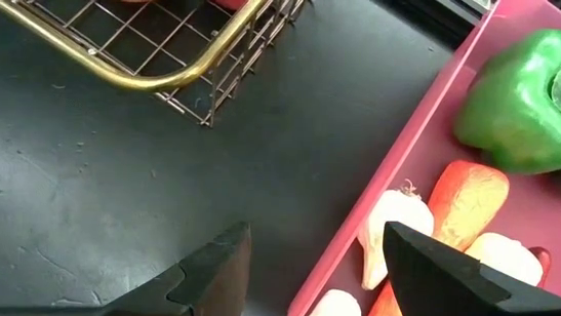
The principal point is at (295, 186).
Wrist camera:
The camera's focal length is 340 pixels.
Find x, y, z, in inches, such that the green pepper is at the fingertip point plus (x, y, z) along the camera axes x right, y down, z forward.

(4.8, -2.3, 2.6)

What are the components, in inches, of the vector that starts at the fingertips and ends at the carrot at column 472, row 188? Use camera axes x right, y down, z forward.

(3.9, -0.6, 3.6)

